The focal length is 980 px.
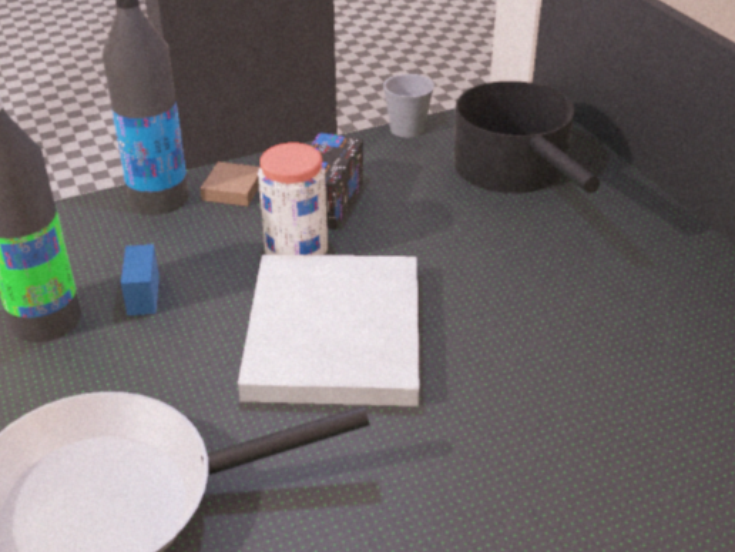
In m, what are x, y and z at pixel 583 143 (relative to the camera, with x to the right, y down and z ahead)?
(0.334, -0.205, 1.540)

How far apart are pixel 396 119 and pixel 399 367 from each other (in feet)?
1.84

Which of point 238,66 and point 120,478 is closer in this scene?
point 120,478

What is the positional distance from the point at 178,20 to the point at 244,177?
1.22 meters

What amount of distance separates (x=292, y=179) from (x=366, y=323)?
0.20 meters

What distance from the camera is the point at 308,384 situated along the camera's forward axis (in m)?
1.08

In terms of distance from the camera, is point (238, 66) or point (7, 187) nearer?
point (7, 187)

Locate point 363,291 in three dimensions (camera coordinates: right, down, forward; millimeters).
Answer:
(-5, 19, 1206)

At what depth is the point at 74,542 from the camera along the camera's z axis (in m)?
0.94

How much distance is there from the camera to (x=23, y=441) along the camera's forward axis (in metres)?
1.01

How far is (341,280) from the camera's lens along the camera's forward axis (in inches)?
48.21

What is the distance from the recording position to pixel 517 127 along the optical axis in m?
1.54

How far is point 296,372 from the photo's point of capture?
3.582 feet

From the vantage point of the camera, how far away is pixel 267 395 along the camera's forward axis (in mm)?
1088

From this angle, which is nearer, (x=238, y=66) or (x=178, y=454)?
(x=178, y=454)

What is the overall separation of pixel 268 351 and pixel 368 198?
378mm

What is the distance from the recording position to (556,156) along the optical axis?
1.31m
